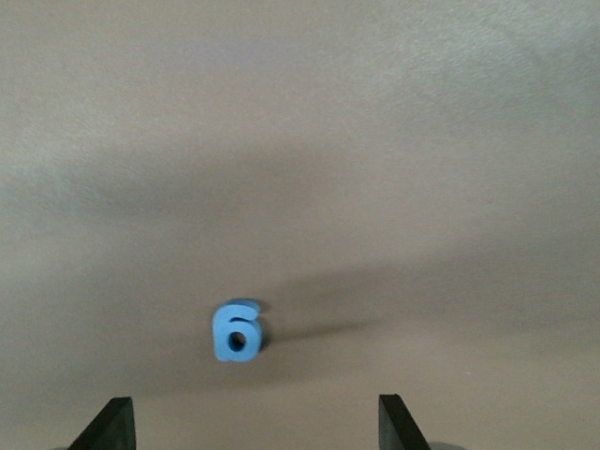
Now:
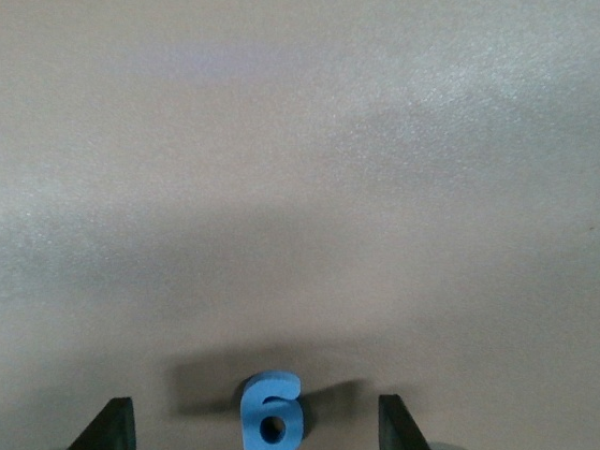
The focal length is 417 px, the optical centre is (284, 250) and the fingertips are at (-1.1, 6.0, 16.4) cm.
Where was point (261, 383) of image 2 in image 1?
[229, 307]
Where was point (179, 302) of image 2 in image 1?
[172, 237]
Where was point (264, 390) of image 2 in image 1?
[231, 312]
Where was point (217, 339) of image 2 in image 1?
[197, 273]
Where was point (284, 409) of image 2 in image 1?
[246, 327]
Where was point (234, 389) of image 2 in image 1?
[209, 312]
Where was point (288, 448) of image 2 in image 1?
[249, 355]
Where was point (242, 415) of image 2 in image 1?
[213, 330]
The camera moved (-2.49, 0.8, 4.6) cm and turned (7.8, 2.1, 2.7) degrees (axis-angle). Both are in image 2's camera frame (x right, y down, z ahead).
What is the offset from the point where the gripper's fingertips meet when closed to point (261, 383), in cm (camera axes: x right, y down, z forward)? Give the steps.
Match in image 1: (229, 307)
Lens distortion: small
Corrected for the turn = (229, 307) rotated by (-7.8, -2.1, -2.7) degrees = (216, 370)
Parallax in x = 216 - 261 = -45 px
Pixels from centre = 216 - 284 = -68 px
Depth = (focal length * move right - pixels from centre * move ahead) / parallax = (417 * (-2.49) - (-68) * 4.6) / (-45) = (-1038.33 - (-312.8)) / (-45) = -725.53 / (-45) = 16.1 cm
Right of the camera = (x - centre x) * depth / focal length = (261 - 284) * 16.1 / 417 = -0.9 cm
Down from the camera = (y - centre y) * depth / focal length = (383 - 250) * 16.1 / 417 = 5.1 cm
From the fingertips = (right, down, depth) - fingertips = (-0.9, 5.1, 16.1) - (-1.1, 6.0, 16.4) = (0.2, -0.9, -0.3) cm
Would closing now pinch that exact spot? yes
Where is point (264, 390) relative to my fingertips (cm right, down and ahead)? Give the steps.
Match in image 1: (231, 312)
Lens distortion: small
Corrected for the turn = (231, 312) rotated by (-7.8, -2.1, -2.7) degrees = (218, 375)
Parallax in x = 218 - 264 = -46 px
Pixels from centre = 218 - 284 = -66 px
Depth = (focal length * move right - pixels from centre * move ahead) / parallax = (417 * (-2.49) - (-66) * 4.6) / (-46) = (-1038.33 - (-303.6)) / (-46) = -734.73 / (-46) = 16.0 cm
Right of the camera = (x - centre x) * depth / focal length = (264 - 284) * 16.0 / 417 = -0.8 cm
Down from the camera = (y - centre y) * depth / focal length = (390 - 250) * 16.0 / 417 = 5.4 cm
From the fingertips = (right, down, depth) - fingertips = (-0.8, 5.4, 16.0) - (-1.1, 6.0, 16.4) = (0.3, -0.6, -0.4) cm
Would closing now pinch that exact spot? yes
